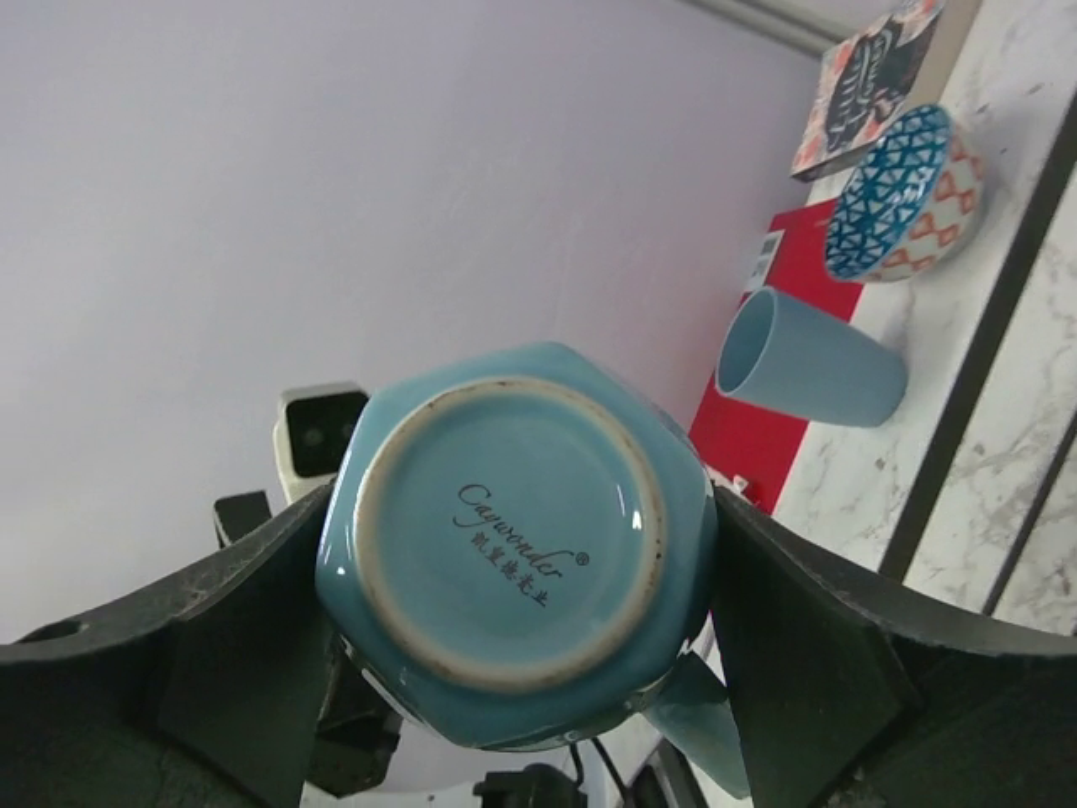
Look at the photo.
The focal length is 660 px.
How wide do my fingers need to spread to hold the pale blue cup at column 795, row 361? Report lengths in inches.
Approx. 2.6 in.
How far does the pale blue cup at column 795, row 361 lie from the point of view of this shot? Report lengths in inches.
Approx. 16.0 in.
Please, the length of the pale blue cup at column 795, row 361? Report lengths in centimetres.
Approx. 12.1 cm.
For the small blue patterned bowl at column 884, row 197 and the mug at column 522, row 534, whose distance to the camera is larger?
The small blue patterned bowl.
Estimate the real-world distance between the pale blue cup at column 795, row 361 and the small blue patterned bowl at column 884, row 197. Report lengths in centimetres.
Approx. 16.4 cm.
